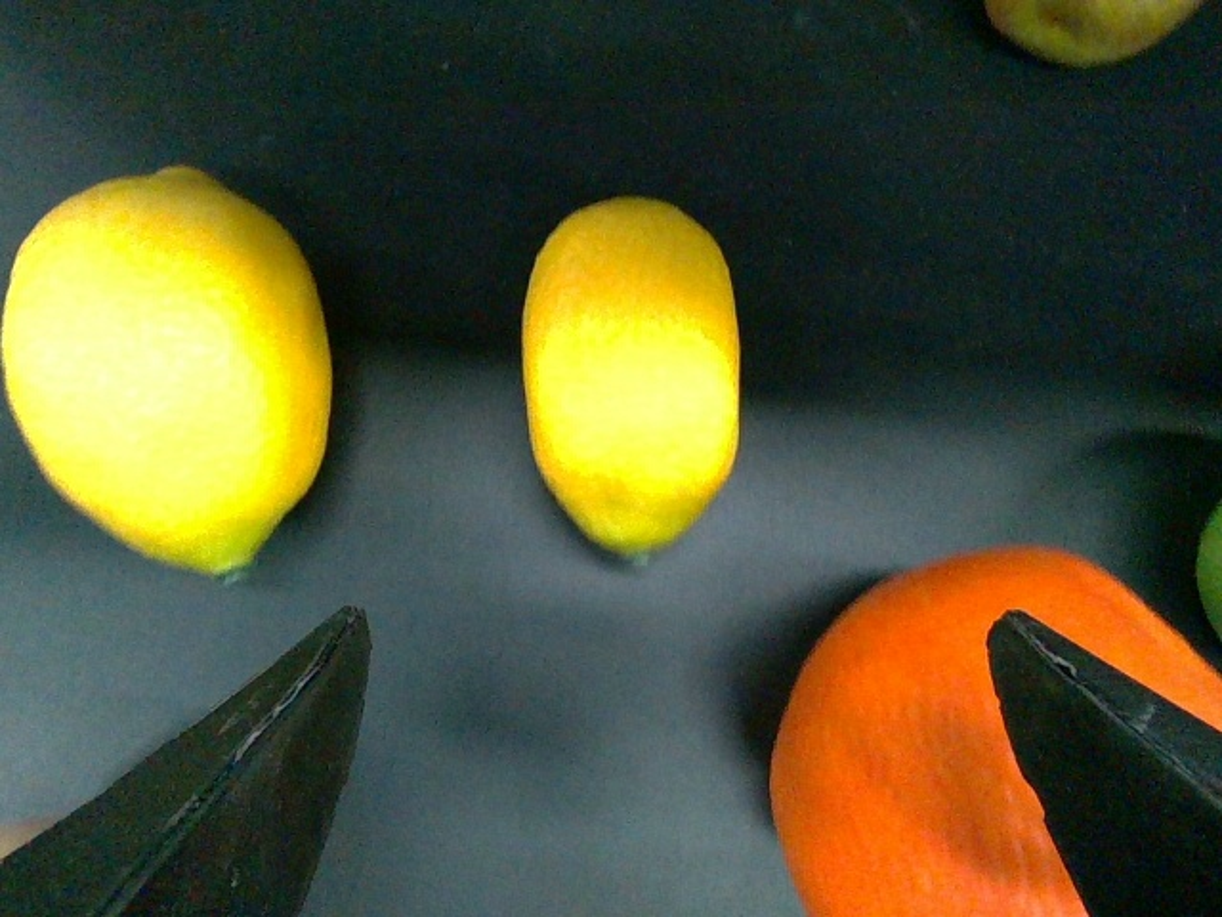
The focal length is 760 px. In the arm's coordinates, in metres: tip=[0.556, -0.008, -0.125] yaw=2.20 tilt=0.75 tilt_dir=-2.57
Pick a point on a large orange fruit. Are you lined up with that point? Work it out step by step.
Large orange fruit: pixel (905, 810)
Spot straight below the gripper: (617, 640)
Gap right in the picture ≈ 0.041 m
Gap up in the picture ≈ -0.026 m
Picture right, in the arm's axes = (cos(yaw), sin(yaw)) = (cos(2.20), sin(2.20)) = (-0.589, 0.808)
Picture up, in the arm's axes = (-sin(yaw), cos(yaw)) = (-0.808, -0.589)
Move = gap right · picture right + gap up · picture up = 0.041 · (-0.589, 0.808) + (-0.026) · (-0.808, -0.589) = (-0.003, 0.048) m
Target = tip + move = (0.556, -0.008) + (-0.003, 0.048) = (0.553, 0.040) m
Length of the move = √((-0.003)² + 0.048²) = 0.048 m
Lined up (within 0.02 m)? 0.048 ≥ 0.02, so no
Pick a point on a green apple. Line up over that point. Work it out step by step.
Green apple: pixel (1075, 33)
Spot straight below the gripper: (617, 640)
Gap right in the picture ≈ 0.119 m
Gap up in the picture ≈ 0.161 m
Picture right, in the arm's axes = (cos(yaw), sin(yaw)) = (cos(2.20), sin(2.20)) = (-0.589, 0.808)
Picture up, in the arm's axes = (-sin(yaw), cos(yaw)) = (-0.808, -0.589)
Move = gap right · picture right + gap up · picture up = 0.119 · (-0.589, 0.808) + 0.161 · (-0.808, -0.589) = (-0.200, 0.001) m
Target = tip + move = (0.556, -0.008) + (-0.200, 0.001) = (0.356, -0.007) m
Length of the move = √((-0.200)² + 0.001²) = 0.200 m
Lined up to begin with (within 0.02 m)? 0.200 ≥ 0.02, so no
